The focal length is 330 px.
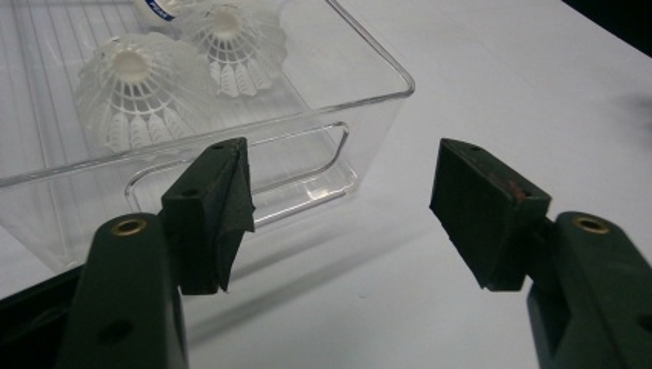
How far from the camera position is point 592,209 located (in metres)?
0.246

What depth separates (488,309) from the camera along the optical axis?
0.582 feet

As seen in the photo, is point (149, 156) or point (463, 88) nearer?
point (149, 156)

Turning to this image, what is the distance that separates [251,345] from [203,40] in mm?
193

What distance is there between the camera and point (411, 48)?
32.7 cm

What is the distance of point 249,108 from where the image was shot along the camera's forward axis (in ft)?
0.738

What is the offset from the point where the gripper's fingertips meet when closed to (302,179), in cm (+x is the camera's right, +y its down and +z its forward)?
(-1.9, 0.1, 9.1)

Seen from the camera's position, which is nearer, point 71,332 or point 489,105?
point 71,332

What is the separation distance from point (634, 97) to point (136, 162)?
500mm

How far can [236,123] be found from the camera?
21.4cm

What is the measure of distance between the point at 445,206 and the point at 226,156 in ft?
0.218

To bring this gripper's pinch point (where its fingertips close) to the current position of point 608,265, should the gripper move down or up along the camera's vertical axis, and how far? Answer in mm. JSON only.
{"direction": "down", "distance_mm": 20}

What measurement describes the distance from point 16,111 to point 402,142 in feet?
0.764

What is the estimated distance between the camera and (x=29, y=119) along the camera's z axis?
18.1cm

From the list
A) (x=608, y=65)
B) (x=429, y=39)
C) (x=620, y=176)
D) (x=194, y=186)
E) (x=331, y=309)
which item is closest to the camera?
(x=194, y=186)

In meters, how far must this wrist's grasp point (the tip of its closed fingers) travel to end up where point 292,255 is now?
0.077

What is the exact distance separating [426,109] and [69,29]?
0.267 m

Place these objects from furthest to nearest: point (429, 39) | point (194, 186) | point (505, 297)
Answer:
1. point (429, 39)
2. point (505, 297)
3. point (194, 186)

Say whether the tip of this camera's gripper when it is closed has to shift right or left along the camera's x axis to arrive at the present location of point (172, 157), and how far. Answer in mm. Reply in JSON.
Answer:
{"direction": "left", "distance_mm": 50}

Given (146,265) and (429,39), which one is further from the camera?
(429,39)

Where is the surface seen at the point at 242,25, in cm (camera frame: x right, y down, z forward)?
(-5.8, -10.9, 22.7)

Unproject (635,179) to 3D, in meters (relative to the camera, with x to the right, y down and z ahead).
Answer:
(0.265, -0.005, 0.284)

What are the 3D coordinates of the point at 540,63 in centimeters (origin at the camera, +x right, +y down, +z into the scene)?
(24.3, -13.8, 37.6)

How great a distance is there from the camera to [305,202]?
0.622ft

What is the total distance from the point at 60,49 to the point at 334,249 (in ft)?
0.722

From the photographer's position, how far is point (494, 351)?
0.540 feet

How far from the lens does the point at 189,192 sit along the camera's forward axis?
76 mm
